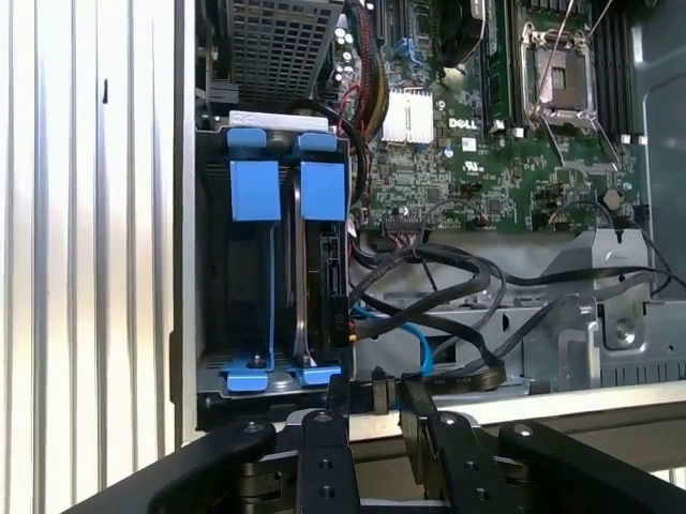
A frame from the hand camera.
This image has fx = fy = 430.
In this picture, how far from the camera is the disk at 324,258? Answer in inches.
Roughly 7.7 in

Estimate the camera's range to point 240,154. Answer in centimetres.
Roughly 18.6 cm

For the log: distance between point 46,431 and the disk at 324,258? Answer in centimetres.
Roughly 25.3 cm

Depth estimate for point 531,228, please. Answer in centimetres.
Roughly 38.0 cm

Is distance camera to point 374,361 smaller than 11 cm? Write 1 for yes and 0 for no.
0

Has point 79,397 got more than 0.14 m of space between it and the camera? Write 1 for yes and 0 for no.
1

